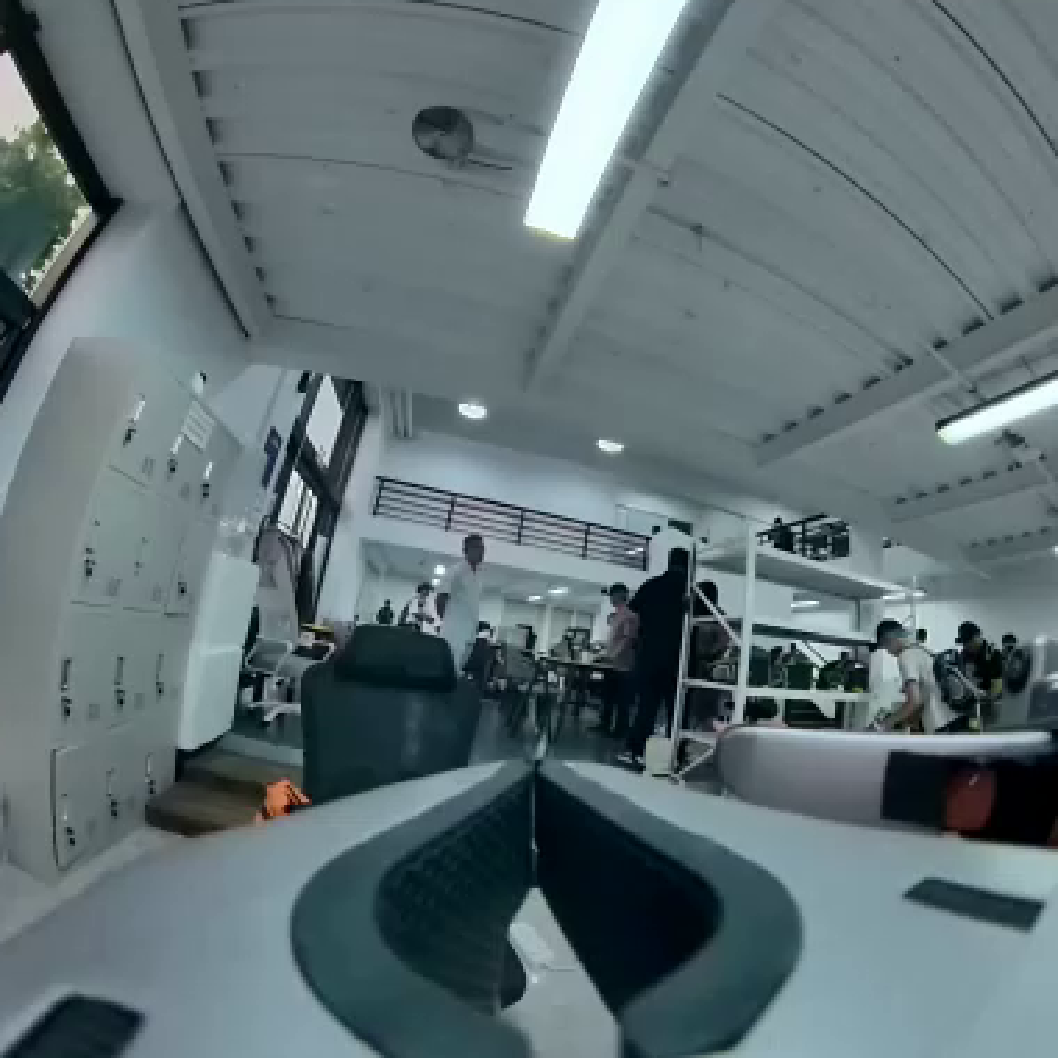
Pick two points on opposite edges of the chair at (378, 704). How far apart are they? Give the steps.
True size ≈ 49.3 cm
Edges: (302, 724), (470, 682)
Size in the image = √((470 - 302)² + (724 - 682)²) = 173 px
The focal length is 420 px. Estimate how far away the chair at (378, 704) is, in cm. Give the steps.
Distance from the camera = focal length · true size / size in the image = 420 · 49.3 / 173 = 119.7 cm
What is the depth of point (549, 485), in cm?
567.0
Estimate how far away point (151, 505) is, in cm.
125.2
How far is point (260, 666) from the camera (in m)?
2.395
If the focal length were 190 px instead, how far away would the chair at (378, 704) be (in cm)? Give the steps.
Distance from the camera = focal length · true size / size in the image = 190 · 49.3 / 173 = 54.1 cm
